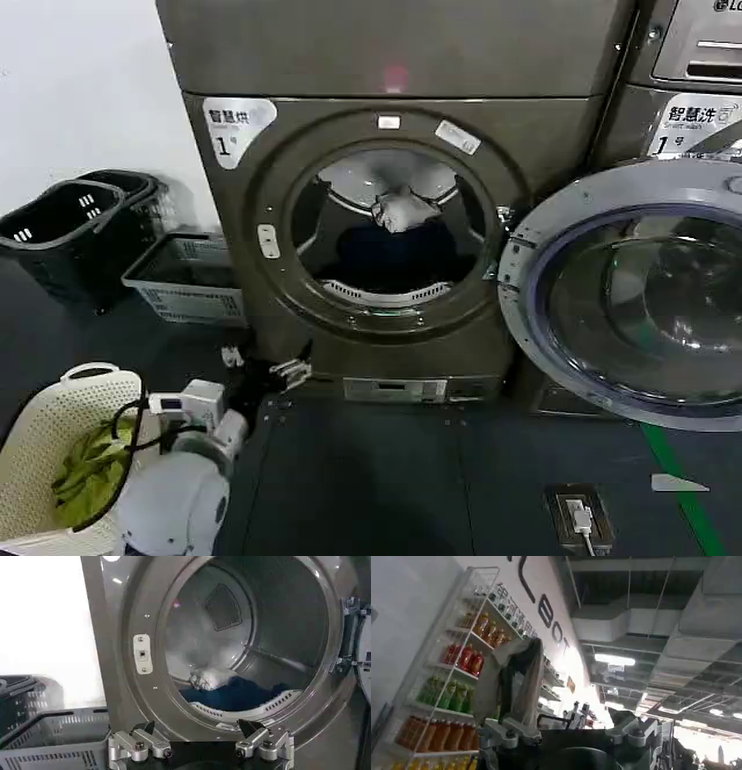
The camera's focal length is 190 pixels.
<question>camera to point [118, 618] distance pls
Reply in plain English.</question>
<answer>The camera is 7.9 inches from point [118, 618].</answer>
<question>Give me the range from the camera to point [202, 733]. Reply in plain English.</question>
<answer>Estimated at 9.8 inches.</answer>
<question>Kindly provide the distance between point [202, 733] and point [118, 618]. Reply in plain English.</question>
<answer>6.8 inches or so.</answer>
